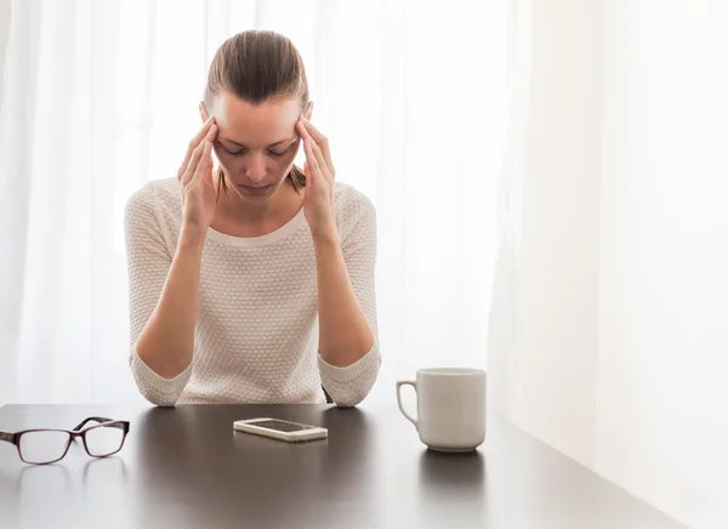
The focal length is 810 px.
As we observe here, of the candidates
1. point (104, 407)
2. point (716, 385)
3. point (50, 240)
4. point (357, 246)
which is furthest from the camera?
point (50, 240)

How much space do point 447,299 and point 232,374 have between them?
1068mm

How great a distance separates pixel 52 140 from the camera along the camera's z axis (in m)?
2.31

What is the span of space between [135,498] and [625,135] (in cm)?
204

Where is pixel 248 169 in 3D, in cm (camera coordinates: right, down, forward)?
(-19, -16, 133)

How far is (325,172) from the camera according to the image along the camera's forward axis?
143 centimetres

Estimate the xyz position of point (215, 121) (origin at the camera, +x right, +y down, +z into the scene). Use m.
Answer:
(-0.25, -0.24, 1.36)

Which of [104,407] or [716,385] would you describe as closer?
[104,407]

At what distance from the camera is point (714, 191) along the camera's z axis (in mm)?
1866

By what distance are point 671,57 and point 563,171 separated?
0.50 metres

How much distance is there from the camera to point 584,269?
251 cm

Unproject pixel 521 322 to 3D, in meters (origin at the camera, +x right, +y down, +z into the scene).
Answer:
(0.48, 0.17, 2.46)

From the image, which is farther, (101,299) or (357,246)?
(101,299)

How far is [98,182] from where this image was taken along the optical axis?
2.33 meters

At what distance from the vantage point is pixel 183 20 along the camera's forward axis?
2.37 meters

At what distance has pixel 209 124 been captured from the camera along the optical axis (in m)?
1.36

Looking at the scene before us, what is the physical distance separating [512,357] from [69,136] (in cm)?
143

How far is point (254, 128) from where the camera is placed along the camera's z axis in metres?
1.30

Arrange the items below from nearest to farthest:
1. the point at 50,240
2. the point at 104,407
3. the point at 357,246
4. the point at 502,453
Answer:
the point at 502,453 → the point at 104,407 → the point at 357,246 → the point at 50,240

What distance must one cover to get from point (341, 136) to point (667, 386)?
3.74ft

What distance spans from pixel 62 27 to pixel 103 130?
0.31 meters

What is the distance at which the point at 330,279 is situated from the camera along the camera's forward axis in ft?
4.43
